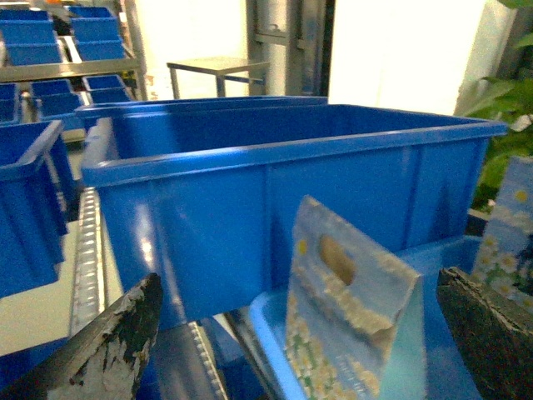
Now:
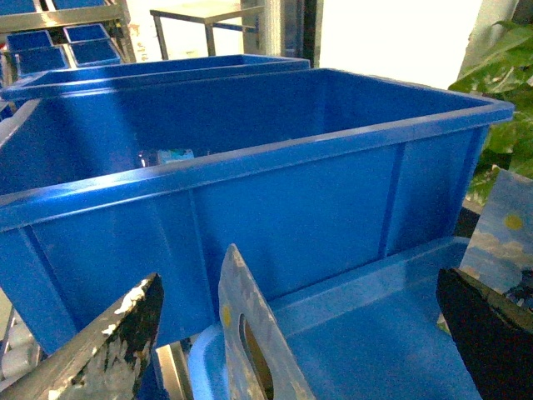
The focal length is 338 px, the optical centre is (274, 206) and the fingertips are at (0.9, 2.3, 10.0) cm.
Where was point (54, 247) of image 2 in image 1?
[164, 199]
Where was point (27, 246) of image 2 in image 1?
[147, 195]
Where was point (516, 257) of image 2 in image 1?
[524, 224]
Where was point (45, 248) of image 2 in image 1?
[157, 199]
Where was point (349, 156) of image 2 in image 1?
[382, 151]
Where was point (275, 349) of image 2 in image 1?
[356, 241]
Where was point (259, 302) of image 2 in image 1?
[337, 220]
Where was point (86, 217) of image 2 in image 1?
[193, 178]
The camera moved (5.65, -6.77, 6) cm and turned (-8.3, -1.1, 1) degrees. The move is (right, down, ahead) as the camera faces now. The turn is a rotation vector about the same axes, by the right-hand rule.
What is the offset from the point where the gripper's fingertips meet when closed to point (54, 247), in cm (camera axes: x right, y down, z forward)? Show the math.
In image 1: (164, 199)
Lens distortion: small
With the camera's turn undone = (164, 199) rotated by (8.3, 1.1, -1) degrees = (169, 152)
Shift in x = 169 − 54 = 115 px
Pixels from centre = 169 − 274 = -105 px
Depth = (focal length × move right − pixels from centre × move ahead) ÷ shift = (338 × 5.65 − (-105) × 6) ÷ 115 = (1909.7 − (-630)) ÷ 115 = 2539.7 ÷ 115 = 22.1 cm
Right of the camera ≈ -14.6 cm
Down from the camera ≈ 2.8 cm
From the fingertips = (right, down, depth) − fingertips = (-14.6, 2.8, 22.1) − (0.9, 2.3, 10.0) = (-15.5, 0.5, 12.1) cm
Would the fingertips close on that exact spot? no
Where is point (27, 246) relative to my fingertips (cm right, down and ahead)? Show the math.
In image 1: (147, 195)
Lens distortion: small
With the camera's turn undone = (147, 195) rotated by (8.3, 1.1, -1) degrees = (152, 148)
Shift in x = 152 − 27 = 125 px
Pixels from centre = 152 − 274 = -122 px
Depth = (focal length × move right − pixels from centre × move ahead) ÷ shift = (338 × 5.65 − (-122) × 6) ÷ 125 = (1909.7 − (-732)) ÷ 125 = 2641.7 ÷ 125 = 21.1 cm
Right of the camera ≈ -15.6 cm
Down from the camera ≈ 2.6 cm
From the fingertips = (right, down, depth) − fingertips = (-15.6, 2.6, 21.1) − (0.9, 2.3, 10.0) = (-16.5, 0.3, 11.1) cm
Would the fingertips close on that exact spot? no
